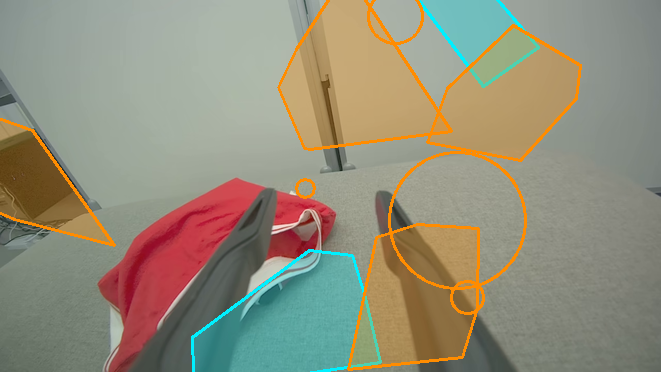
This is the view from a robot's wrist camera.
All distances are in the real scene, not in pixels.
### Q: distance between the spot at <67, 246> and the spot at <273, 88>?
21.4 inches.

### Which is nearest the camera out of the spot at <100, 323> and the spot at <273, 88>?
The spot at <100, 323>.

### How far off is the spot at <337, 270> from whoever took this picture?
10.1 inches.

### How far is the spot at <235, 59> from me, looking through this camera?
25.4 inches.

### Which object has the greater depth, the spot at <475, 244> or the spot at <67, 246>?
The spot at <67, 246>.

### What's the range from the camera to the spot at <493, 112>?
25.1 inches.

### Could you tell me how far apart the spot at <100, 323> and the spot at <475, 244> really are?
15.9 inches.

